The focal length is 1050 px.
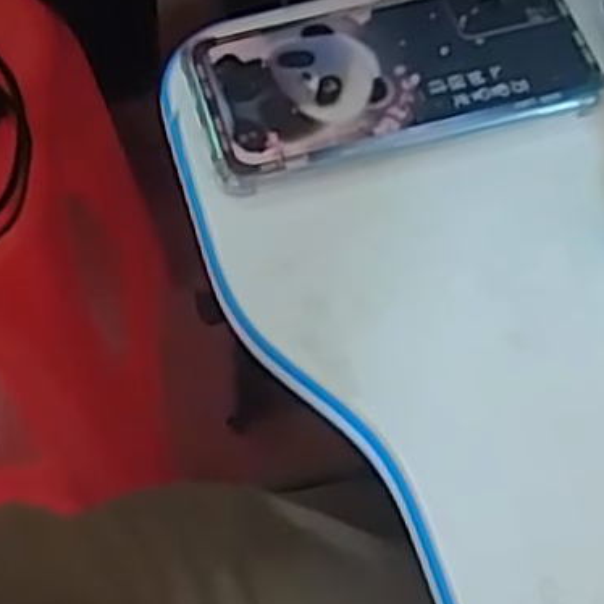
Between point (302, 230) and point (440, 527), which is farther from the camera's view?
point (302, 230)

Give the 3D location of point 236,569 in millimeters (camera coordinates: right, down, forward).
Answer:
(-30, 119, 467)

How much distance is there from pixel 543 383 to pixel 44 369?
1.275 ft

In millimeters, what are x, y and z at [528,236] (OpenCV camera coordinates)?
(88, -26, 424)

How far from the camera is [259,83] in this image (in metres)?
0.45

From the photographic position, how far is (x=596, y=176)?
43.5cm

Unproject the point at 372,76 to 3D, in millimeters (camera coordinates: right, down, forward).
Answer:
(29, -95, 448)

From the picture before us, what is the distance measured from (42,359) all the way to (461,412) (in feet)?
1.21

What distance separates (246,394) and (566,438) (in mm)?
704

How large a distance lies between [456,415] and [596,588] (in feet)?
0.25

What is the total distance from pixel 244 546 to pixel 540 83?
0.780 ft

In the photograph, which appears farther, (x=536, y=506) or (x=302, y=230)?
(x=302, y=230)

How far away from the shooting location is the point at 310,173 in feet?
1.42

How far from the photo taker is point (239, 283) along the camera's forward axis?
0.41 metres

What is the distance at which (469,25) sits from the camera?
464 millimetres

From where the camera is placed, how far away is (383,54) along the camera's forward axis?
0.45 meters

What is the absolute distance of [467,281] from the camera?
1.363 feet

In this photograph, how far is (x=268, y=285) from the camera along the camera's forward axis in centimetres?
40.8

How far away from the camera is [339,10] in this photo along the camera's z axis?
0.47m

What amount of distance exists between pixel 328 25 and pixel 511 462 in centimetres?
20.2
